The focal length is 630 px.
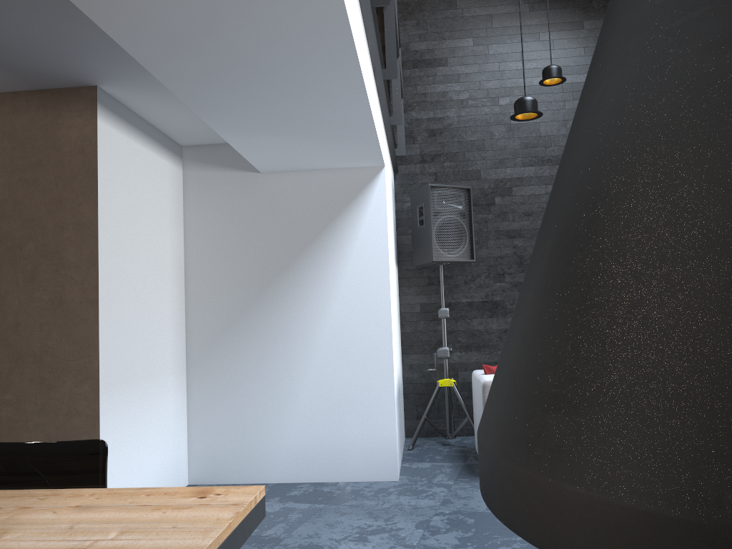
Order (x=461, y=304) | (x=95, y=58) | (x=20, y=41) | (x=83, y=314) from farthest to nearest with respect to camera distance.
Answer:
(x=461, y=304) → (x=83, y=314) → (x=95, y=58) → (x=20, y=41)

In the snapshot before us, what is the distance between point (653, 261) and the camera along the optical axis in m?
0.70

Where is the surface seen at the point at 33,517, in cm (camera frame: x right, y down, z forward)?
(-73, 54, 139)

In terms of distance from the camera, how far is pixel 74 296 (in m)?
3.44

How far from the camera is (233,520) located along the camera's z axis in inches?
52.4

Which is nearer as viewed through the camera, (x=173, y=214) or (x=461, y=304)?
(x=173, y=214)

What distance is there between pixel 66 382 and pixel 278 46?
2.13 metres

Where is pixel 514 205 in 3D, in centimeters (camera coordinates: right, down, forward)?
(143, -65, 611)

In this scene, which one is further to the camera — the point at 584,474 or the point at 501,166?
the point at 501,166

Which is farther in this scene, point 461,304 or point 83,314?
point 461,304

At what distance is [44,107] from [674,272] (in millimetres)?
3681

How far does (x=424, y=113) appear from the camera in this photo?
6.25 m

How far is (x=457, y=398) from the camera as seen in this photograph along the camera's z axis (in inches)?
217

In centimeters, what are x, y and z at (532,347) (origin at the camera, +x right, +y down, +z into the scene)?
(23, 10, 86)

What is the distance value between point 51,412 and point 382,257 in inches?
90.9

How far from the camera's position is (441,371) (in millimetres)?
6058

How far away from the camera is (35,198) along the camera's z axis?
11.5 feet

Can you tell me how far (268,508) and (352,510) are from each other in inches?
20.8

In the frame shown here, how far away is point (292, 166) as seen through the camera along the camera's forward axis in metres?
4.53

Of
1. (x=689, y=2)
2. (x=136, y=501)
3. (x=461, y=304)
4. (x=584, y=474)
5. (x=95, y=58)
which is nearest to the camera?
(x=584, y=474)

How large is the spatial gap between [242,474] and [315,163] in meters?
2.28

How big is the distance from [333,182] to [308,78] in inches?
68.4

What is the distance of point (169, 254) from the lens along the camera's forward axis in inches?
174
